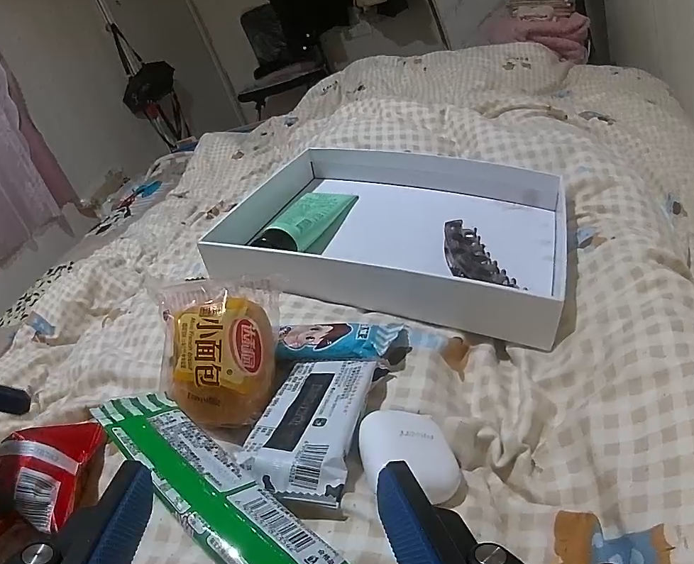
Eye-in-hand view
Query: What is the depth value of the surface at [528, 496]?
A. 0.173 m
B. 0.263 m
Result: A
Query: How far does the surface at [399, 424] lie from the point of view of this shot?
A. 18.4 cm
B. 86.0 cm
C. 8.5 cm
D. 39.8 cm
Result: A
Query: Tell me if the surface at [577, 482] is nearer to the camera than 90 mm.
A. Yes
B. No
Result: B
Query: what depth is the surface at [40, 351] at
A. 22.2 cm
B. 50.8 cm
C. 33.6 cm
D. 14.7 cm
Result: B
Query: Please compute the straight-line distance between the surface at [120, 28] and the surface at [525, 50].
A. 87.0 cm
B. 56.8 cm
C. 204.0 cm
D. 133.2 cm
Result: C
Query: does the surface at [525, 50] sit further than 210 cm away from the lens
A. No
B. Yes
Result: A
